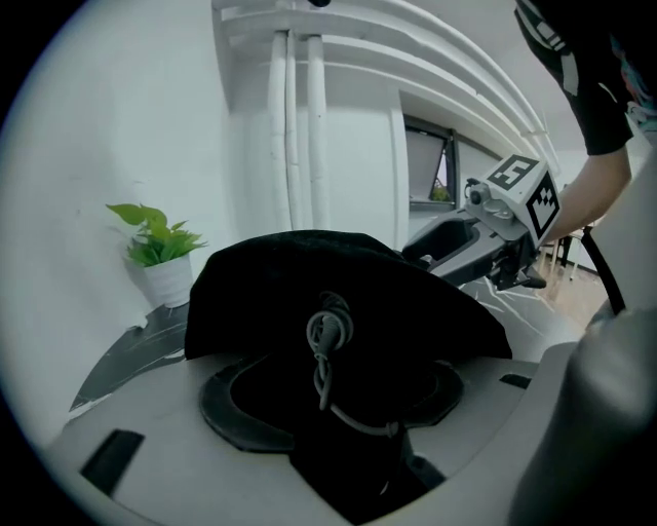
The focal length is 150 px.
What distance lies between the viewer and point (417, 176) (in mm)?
1408

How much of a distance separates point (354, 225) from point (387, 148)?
1.889ft

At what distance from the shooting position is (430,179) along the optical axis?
1.471m

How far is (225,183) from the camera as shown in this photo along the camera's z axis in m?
0.657

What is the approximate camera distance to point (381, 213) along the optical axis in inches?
38.89

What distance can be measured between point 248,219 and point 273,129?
18.82 inches

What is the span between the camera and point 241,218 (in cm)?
78.5

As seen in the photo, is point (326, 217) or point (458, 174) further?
point (458, 174)

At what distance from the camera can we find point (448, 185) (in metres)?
1.413

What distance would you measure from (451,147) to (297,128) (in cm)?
165.6

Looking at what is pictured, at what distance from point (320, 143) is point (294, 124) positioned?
154mm

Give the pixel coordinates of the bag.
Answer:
[307, 276]

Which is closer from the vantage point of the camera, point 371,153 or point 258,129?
point 258,129

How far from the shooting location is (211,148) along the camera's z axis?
1.614ft

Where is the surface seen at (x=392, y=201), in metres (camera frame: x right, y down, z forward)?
(0.416, -0.415, 0.981)

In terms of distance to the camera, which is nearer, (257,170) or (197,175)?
(197,175)

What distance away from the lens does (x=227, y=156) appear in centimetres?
64.8

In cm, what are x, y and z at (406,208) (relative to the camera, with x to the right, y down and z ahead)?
(52.4, -38.6, 100.3)
